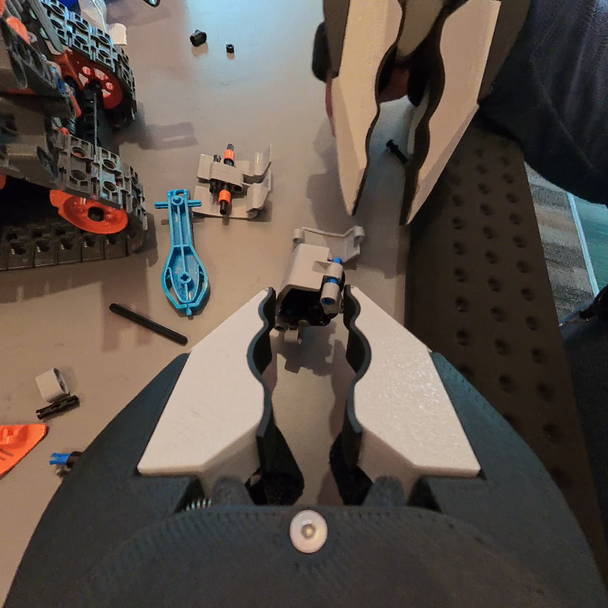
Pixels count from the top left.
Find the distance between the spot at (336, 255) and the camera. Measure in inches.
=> 8.3 inches
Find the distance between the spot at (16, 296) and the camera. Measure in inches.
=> 6.8 inches
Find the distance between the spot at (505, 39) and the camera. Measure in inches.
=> 5.9 inches
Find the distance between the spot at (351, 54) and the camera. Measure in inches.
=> 6.0 inches
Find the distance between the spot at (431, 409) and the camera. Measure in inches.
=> 2.8 inches
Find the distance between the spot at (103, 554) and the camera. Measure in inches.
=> 1.9 inches
